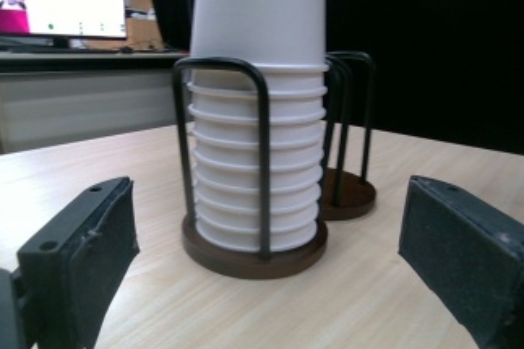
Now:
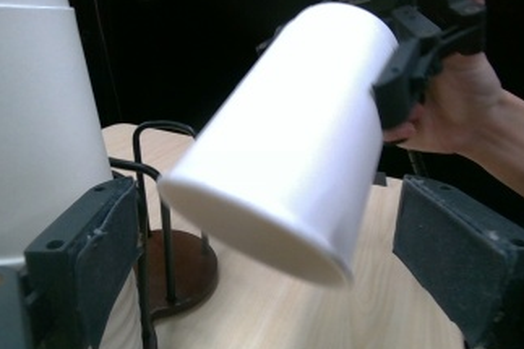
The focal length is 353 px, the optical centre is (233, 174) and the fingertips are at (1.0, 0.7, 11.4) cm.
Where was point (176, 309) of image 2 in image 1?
[339, 216]
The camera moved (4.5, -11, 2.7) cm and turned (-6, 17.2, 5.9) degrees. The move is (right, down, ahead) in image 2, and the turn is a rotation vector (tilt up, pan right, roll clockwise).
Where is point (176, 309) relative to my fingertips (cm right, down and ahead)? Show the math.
Match in image 1: (339, 216)
Lens distortion: small
Without the rotation = (339, 216) rotated by (6, -17.2, -5.9) degrees = (231, 172)
Parallax in y = 172 - 309 = -137 px
Pixels from centre = 172 - 174 = -2 px
Depth = (focal length · move down - pixels from centre · move ahead) / parallax = (353 · (-11) - (-2) · 2.7) / (-137) = (-3883 - (-5.4)) / (-137) = -3877.6 / (-137) = 28.3 cm
Right of the camera = (x - centre x) · depth / focal length = (176 - 233) · 28.3 / 353 = -4.6 cm
Down from the camera = (y - centre y) · depth / focal length = (309 - 174) · 28.3 / 353 = 10.8 cm
From the fingertips = (right, down, depth) - fingertips = (-4.6, 10.8, 28.3) - (1.0, 0.7, 11.4) = (-5.6, 10.1, 16.9) cm
Between the fingers? no
